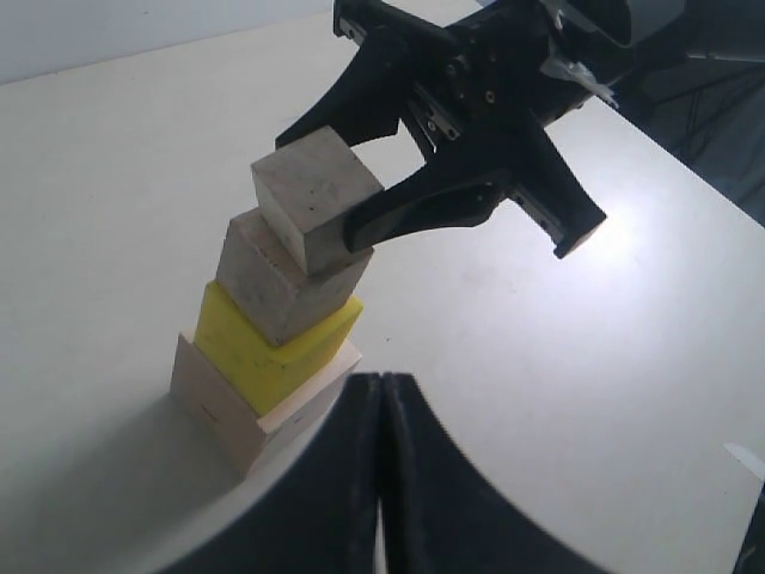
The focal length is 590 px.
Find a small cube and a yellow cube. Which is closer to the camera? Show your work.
Small cube: pixel (312, 179), depth ≈ 23.7 cm
Yellow cube: pixel (264, 371), depth ≈ 29.8 cm
Comparison: 23.7 < 29.8
Answer: small cube
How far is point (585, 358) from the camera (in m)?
0.544
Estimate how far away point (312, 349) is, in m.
0.302
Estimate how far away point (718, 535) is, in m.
0.476
